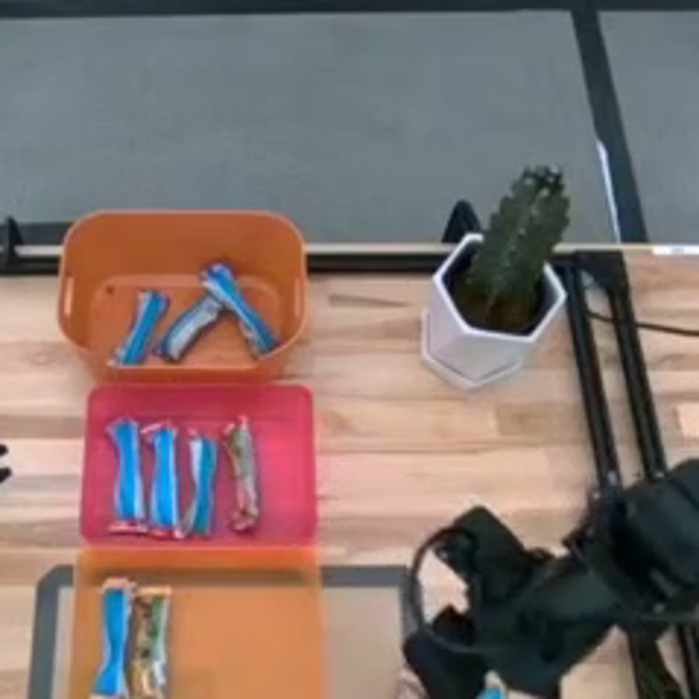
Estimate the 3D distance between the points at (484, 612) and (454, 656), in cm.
5.2
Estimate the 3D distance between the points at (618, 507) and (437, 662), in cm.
16.3
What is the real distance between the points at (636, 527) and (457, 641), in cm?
15.3
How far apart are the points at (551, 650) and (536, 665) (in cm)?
1.5
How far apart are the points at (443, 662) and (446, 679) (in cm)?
1.2
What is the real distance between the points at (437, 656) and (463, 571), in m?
0.06
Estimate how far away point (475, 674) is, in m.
0.66
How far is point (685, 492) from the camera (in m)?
0.58
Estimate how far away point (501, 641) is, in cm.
59.2
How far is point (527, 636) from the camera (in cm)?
57.6
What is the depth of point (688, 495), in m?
0.58
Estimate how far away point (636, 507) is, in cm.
58.4
